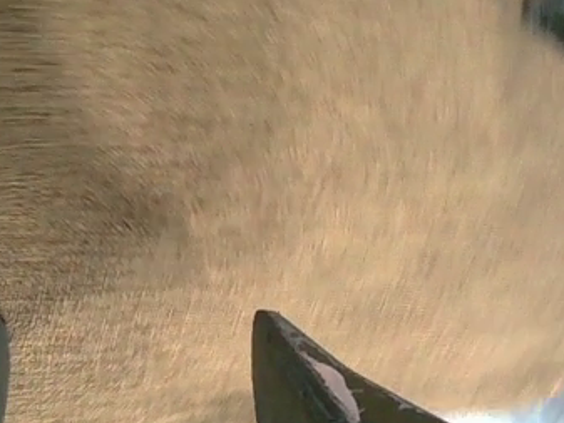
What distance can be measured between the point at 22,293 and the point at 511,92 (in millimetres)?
130

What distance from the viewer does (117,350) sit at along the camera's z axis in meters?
0.158

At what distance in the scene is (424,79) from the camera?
0.578 feet

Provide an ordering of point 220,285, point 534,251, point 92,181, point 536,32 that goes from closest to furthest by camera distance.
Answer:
point 92,181, point 220,285, point 536,32, point 534,251

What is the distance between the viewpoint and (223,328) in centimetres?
17.5

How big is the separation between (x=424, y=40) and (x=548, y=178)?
0.073 m

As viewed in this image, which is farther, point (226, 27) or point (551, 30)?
point (551, 30)

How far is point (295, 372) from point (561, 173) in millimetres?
141

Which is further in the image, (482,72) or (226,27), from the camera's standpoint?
(482,72)

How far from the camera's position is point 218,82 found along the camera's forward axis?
14.4cm

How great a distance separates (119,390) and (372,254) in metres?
0.074

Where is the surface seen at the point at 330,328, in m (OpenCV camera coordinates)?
(0.012, 0.032, 0.201)

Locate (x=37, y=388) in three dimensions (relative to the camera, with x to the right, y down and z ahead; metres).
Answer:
(-0.053, 0.039, 0.151)

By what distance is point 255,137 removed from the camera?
0.509 feet

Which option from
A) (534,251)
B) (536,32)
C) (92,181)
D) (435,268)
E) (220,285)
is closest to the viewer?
(92,181)

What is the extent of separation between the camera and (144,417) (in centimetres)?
17.3

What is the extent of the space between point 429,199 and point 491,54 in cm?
3.8

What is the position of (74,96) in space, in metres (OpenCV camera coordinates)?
(-0.037, -0.021, 0.127)

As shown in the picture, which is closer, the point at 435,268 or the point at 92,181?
the point at 92,181

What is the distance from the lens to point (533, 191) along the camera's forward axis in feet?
0.726

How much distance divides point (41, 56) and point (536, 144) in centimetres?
14.2

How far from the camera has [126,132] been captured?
136 millimetres

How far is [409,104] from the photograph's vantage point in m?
0.177
